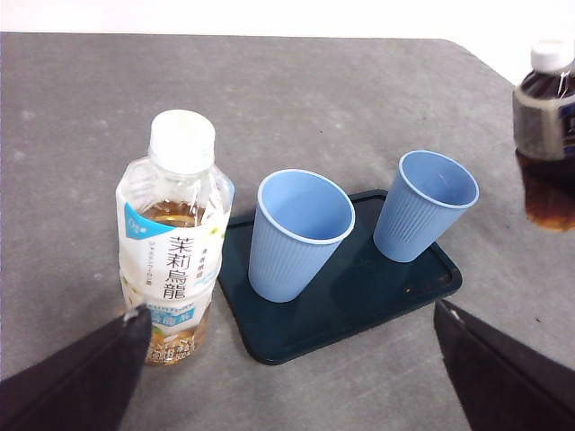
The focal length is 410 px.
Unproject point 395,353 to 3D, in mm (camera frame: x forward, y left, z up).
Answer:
(393, -97, -132)

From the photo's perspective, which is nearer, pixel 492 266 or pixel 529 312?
pixel 529 312

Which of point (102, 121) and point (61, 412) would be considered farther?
point (102, 121)

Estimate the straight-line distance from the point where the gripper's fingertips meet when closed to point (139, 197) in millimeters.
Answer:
124

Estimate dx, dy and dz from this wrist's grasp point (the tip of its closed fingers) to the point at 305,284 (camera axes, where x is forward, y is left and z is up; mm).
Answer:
(256, -10, -34)

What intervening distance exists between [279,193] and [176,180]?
0.165m

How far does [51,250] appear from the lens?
14.67 inches

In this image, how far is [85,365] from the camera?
0.089 meters

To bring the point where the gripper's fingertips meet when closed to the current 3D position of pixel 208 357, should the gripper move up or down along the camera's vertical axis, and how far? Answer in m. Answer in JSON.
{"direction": "down", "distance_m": 0.089}

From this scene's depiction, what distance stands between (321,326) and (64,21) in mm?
584

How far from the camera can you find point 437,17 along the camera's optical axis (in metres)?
1.009

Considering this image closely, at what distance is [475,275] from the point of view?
495mm

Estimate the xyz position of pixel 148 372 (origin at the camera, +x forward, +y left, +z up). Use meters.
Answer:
(0.323, 0.115, -0.123)

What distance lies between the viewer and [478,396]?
9.7cm

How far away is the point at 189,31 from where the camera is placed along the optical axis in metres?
0.721

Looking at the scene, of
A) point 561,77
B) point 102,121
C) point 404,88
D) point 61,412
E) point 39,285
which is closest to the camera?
point 61,412

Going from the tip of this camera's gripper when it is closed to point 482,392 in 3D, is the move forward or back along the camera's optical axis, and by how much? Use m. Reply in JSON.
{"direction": "back", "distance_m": 0.028}

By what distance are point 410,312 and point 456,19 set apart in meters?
0.916

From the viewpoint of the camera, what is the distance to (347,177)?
56.4cm

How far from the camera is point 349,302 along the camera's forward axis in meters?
0.414

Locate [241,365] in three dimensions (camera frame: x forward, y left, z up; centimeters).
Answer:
(34.6, 4.5, -12.6)

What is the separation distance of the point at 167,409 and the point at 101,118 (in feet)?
1.205

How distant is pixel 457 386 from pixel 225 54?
2.303 ft

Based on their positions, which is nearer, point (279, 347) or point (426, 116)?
point (279, 347)

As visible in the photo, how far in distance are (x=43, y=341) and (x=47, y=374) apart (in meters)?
0.284

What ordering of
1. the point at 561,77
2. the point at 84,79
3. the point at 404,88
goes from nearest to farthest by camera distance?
the point at 561,77, the point at 84,79, the point at 404,88

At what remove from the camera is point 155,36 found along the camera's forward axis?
27.04 inches
